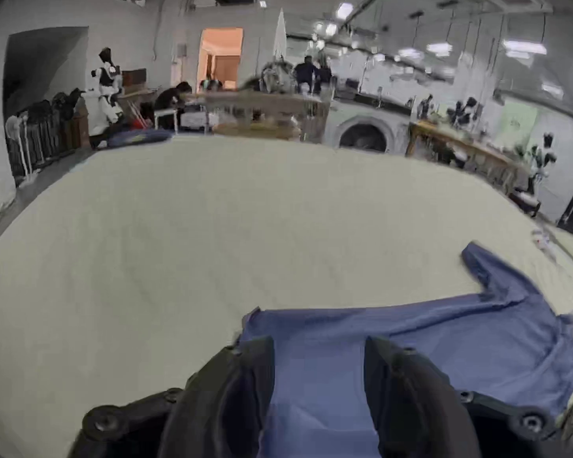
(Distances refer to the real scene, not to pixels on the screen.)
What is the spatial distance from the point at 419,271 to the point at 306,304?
0.229 metres

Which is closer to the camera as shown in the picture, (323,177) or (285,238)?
(285,238)

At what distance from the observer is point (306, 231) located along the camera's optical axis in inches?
16.35

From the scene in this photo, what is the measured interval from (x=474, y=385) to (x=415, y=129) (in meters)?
1.728

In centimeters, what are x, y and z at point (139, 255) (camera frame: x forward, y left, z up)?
(31.3, 23.6, -3.8)

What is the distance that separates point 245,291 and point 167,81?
20.469 feet

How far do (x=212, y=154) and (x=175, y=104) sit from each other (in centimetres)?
321.2

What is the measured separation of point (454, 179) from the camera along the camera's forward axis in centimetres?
88.6

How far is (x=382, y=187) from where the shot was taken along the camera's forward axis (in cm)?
63.8

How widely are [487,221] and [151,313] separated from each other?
92.0 cm

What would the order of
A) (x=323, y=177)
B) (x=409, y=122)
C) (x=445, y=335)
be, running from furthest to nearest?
(x=409, y=122) → (x=323, y=177) → (x=445, y=335)

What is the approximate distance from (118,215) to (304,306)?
0.404 meters

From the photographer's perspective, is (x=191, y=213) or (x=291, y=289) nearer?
(x=291, y=289)

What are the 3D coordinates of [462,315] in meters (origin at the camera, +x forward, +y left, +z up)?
(0.266, -0.280, -0.139)

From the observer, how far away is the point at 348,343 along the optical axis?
0.762 ft

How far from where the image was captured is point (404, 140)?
143.5cm

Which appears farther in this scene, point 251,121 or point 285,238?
point 251,121

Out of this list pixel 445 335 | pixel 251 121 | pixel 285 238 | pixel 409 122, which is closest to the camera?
pixel 445 335

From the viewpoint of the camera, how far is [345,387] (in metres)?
0.190

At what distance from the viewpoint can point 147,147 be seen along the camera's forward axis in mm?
723

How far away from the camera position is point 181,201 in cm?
44.7

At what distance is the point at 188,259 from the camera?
0.321m

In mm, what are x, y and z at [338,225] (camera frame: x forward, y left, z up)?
(443, -105, 7)
